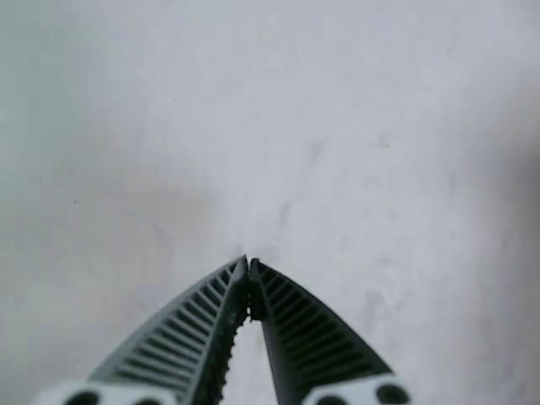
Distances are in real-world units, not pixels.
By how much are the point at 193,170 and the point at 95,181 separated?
0.152 ft

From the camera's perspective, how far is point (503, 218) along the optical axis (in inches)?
6.83

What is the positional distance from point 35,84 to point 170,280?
0.117 meters

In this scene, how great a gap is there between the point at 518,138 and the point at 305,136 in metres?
0.098

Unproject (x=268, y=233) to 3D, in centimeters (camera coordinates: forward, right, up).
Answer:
(17.6, 0.0, -1.4)

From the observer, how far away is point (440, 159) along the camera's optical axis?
0.177m

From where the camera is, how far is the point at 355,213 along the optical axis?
176mm

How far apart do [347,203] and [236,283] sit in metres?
0.082

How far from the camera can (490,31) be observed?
182mm

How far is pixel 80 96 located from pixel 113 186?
0.047 m

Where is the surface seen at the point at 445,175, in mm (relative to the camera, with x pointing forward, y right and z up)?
(176, 81, 13)

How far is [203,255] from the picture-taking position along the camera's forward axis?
0.575 feet

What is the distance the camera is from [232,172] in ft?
0.588

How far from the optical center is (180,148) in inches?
7.13

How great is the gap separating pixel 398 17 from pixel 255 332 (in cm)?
16.3

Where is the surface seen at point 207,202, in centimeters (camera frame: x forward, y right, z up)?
(17.8, -2.9, 0.0)

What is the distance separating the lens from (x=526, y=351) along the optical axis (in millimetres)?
168

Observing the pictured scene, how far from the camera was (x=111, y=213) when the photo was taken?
179 mm
